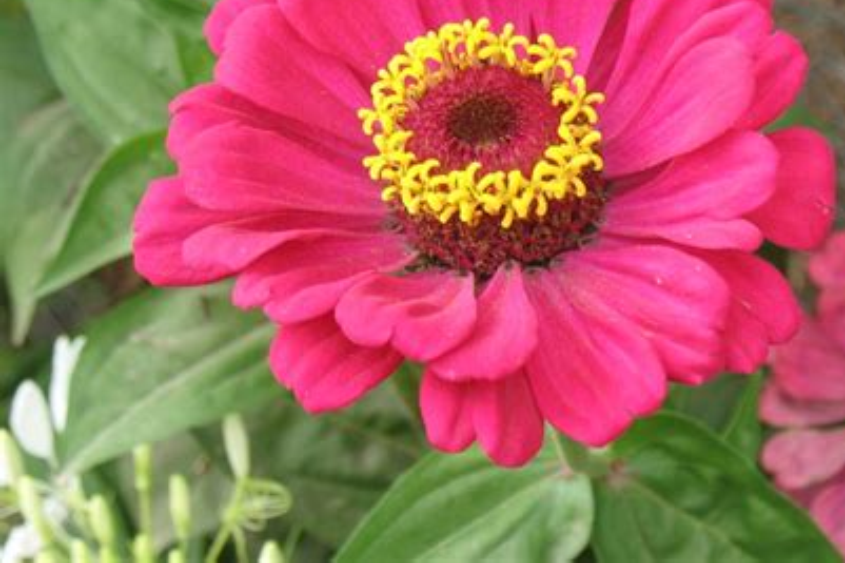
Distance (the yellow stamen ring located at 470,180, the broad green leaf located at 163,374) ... 0.070 metres.
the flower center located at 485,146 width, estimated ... 0.025 metres.
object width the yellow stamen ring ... 0.026 metres.
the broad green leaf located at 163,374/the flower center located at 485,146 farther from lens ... The broad green leaf.
